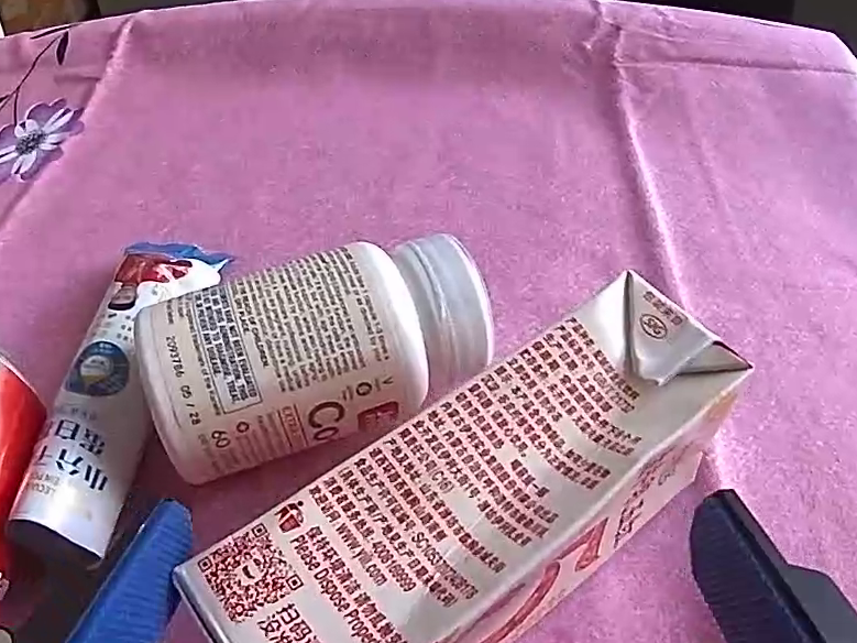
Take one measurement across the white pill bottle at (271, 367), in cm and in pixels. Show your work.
Real size ~ 8.5 cm
Opposite edges: (147, 404), (489, 303)
Size in the image = sqrt((489 - 147)**2 + (404 - 303)**2) = 357 px
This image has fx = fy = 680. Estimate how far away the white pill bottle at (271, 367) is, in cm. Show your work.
Distance = focal length * real size / size in the image = 680 * 8.5 / 357 = 16.2 cm
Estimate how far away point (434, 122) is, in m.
0.289
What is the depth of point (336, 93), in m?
0.307
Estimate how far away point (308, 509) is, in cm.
11.2
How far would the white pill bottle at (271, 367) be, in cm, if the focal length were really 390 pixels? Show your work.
Distance = focal length * real size / size in the image = 390 * 8.5 / 357 = 9.3 cm
